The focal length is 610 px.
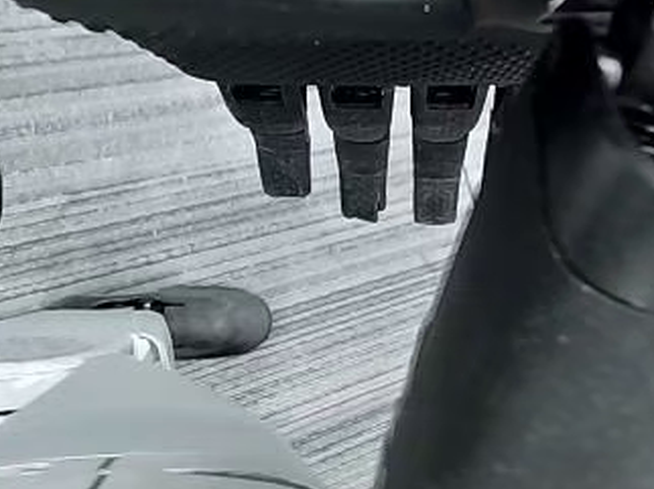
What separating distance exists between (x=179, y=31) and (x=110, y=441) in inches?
4.25

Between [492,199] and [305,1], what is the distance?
0.085ft

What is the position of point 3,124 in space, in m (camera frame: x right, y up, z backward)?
(-0.268, 0.102, -0.562)

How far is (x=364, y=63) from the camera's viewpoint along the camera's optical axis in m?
0.083

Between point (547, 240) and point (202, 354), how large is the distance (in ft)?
1.836

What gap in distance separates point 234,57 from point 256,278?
54.1cm

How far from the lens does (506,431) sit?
2.49 inches

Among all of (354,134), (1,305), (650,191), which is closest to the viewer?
(650,191)

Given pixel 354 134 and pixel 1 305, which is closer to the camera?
pixel 354 134

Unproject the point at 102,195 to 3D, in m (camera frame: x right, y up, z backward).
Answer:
(-0.195, 0.045, -0.584)

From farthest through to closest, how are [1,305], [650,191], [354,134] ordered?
[1,305] > [354,134] > [650,191]

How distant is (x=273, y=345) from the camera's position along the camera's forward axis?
0.626m

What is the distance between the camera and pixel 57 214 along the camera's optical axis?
574 mm

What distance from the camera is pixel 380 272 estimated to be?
25.98 inches

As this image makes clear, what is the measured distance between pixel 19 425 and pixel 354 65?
137 millimetres

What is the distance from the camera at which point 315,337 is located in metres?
0.639

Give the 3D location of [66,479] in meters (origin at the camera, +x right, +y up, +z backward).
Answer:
(-0.048, -0.044, -0.130)

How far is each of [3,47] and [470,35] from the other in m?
0.594

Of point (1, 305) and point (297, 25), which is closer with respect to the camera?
point (297, 25)

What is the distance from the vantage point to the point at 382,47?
0.250 feet

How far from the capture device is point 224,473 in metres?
0.130

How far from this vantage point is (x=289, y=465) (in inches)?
5.62

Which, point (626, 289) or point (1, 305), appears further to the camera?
point (1, 305)
